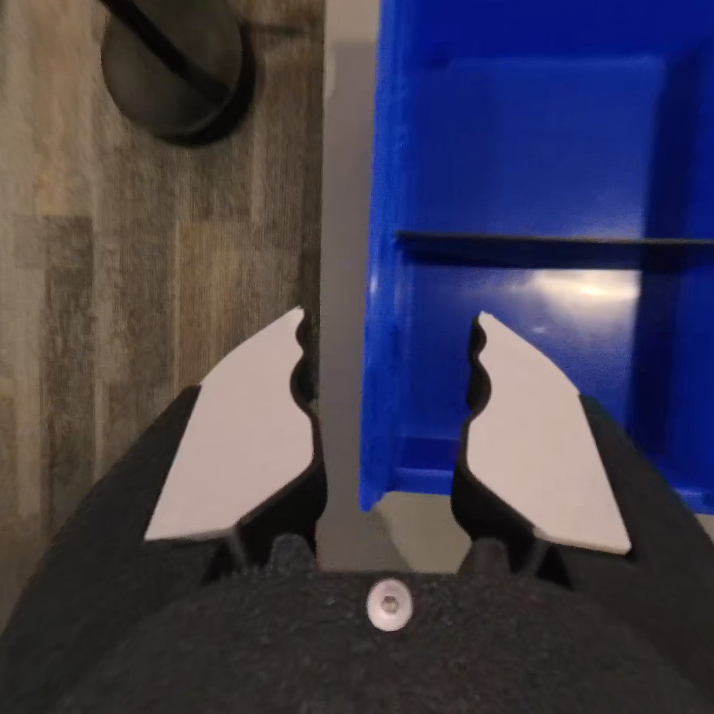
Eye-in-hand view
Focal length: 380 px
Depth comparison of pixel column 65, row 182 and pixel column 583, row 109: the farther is pixel column 65, row 182.
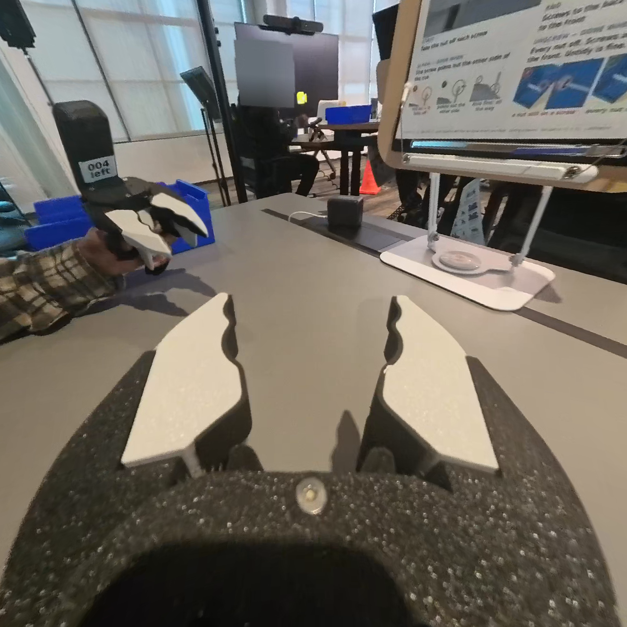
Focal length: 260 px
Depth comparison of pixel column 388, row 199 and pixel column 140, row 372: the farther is pixel column 388, row 199.
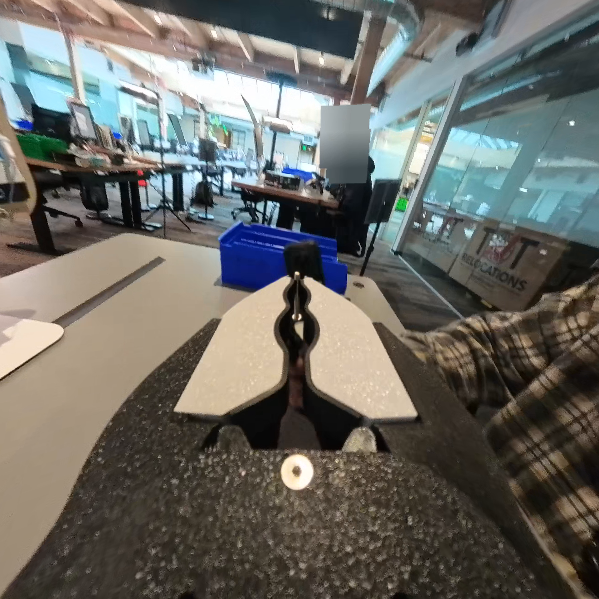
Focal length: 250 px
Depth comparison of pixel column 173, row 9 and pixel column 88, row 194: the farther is pixel column 173, row 9.
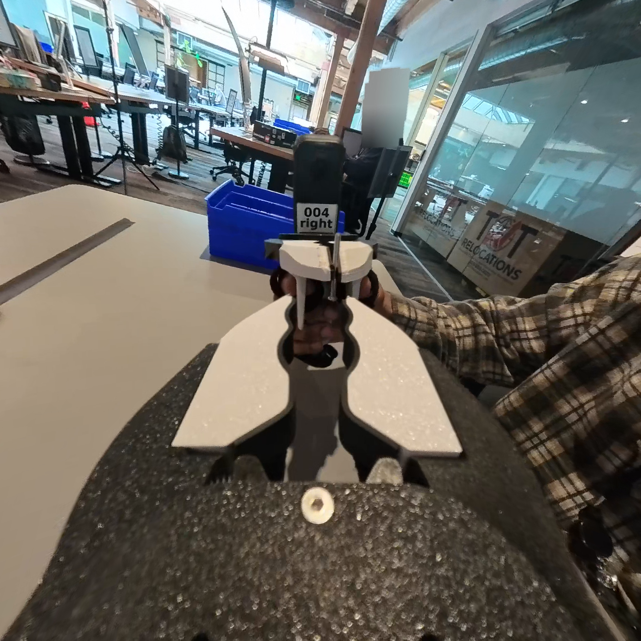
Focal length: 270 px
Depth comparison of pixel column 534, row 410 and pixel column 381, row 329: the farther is pixel column 534, row 410.
